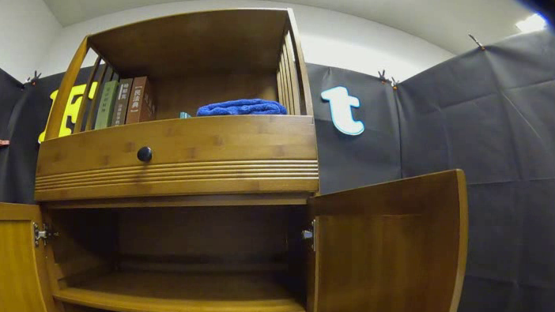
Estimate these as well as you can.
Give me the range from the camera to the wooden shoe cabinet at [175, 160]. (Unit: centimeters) 37.5 cm
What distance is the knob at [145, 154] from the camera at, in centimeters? 35.4 cm
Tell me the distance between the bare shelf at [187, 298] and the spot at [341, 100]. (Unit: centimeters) 108.4 cm
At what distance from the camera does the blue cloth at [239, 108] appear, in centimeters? 52.3 cm
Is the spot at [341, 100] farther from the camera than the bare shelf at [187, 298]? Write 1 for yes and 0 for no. 1
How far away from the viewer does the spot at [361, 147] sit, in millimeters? 1117 mm
